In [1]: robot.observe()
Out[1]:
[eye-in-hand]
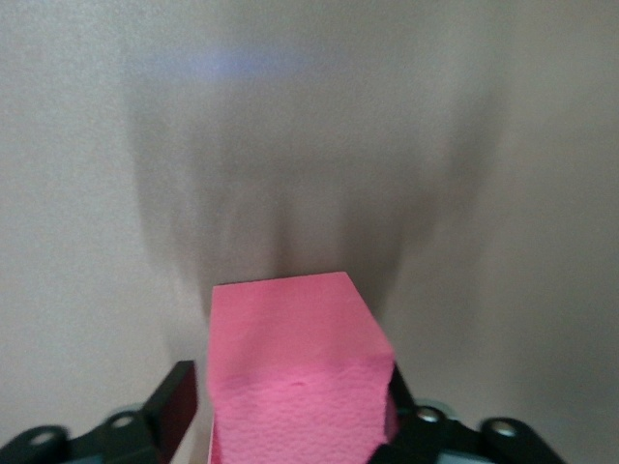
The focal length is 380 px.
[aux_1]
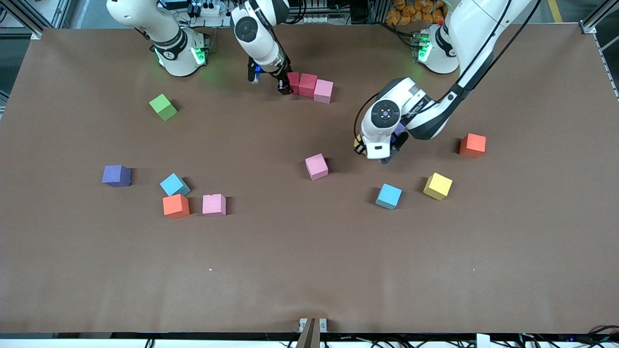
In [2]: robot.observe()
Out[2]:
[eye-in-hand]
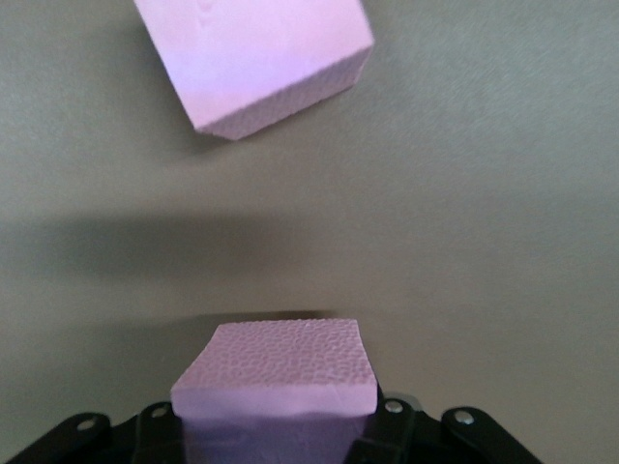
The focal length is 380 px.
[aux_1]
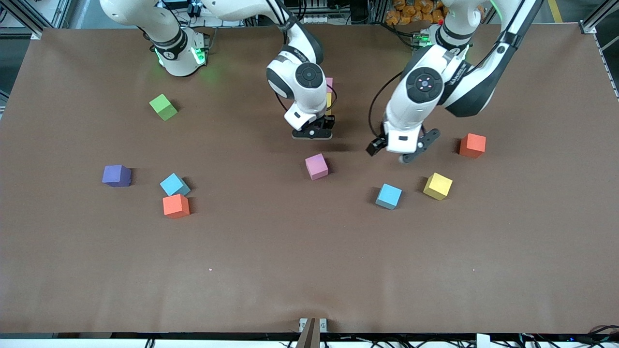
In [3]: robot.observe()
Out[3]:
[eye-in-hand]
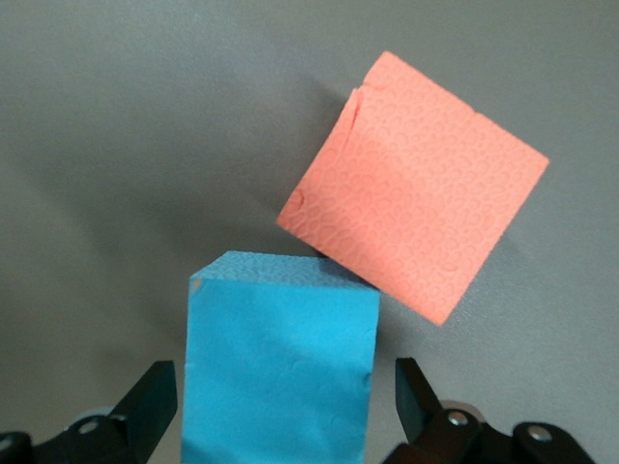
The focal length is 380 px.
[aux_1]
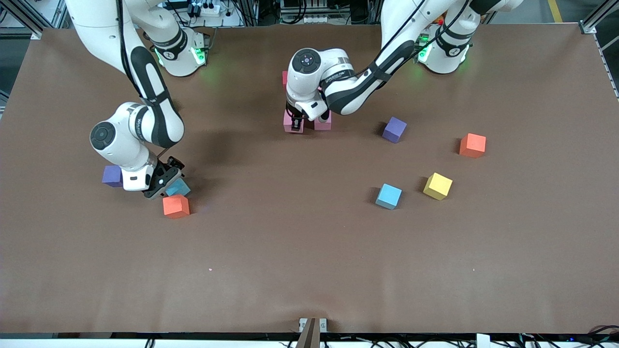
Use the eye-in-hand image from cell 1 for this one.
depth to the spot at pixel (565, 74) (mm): 164
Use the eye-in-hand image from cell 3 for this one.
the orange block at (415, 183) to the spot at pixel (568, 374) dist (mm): 135
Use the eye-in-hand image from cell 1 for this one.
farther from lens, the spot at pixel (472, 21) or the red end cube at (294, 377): spot at pixel (472, 21)
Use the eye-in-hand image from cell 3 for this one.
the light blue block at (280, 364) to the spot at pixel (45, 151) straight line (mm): 148
